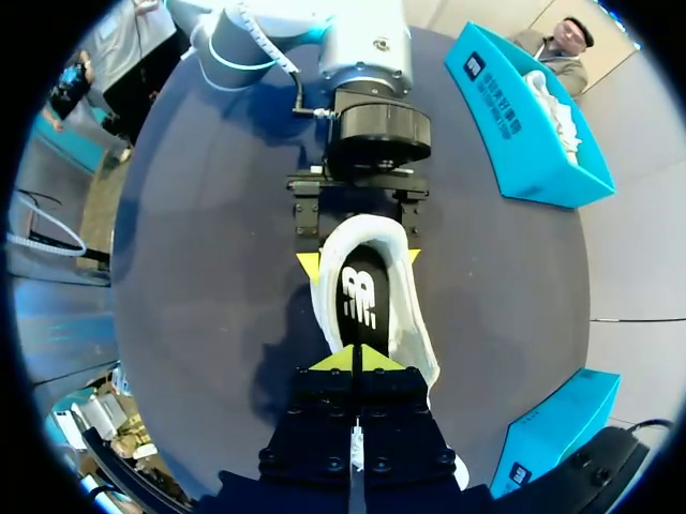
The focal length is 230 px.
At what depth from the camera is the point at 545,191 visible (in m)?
0.262

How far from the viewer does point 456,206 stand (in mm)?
284

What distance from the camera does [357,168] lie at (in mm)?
178

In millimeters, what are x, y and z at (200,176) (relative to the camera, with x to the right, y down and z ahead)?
(-213, -119, 235)

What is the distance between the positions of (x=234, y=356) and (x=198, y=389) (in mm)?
83

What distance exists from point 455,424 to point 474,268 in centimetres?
23.4

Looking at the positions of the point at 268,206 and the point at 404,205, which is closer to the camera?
the point at 404,205

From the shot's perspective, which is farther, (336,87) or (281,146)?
(281,146)

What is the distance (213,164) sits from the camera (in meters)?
0.240

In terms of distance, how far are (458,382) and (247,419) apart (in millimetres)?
283

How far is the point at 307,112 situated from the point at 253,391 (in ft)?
0.994

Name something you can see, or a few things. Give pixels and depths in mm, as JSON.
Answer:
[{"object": "insole", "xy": [358, 295], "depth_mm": 207}]

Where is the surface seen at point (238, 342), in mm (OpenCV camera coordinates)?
(-138, 91, 223)

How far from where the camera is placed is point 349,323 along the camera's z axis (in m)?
0.206

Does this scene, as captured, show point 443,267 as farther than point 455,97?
No

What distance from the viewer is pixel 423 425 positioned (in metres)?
0.059

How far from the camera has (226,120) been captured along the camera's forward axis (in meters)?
0.249

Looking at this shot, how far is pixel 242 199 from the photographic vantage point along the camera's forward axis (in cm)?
24.2
